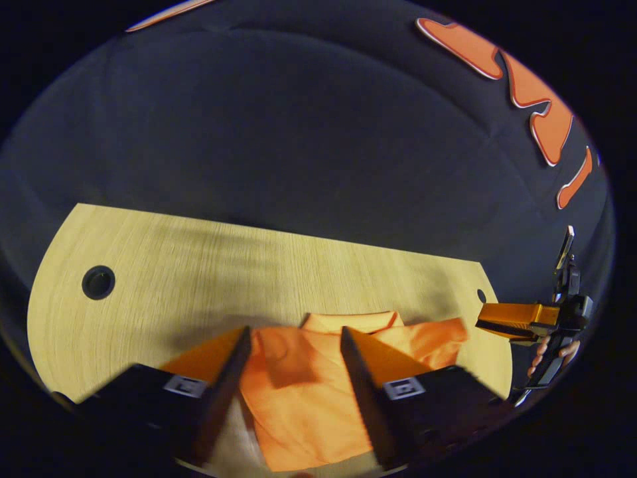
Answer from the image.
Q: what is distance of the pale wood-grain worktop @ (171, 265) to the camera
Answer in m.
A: 0.23 m
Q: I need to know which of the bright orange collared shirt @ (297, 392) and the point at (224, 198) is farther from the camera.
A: The point at (224, 198)
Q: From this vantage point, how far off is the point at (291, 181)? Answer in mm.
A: 236 mm
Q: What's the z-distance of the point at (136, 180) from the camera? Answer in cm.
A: 19 cm
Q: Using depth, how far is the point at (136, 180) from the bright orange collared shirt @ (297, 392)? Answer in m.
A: 0.36 m
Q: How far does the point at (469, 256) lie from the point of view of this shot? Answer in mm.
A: 517 mm
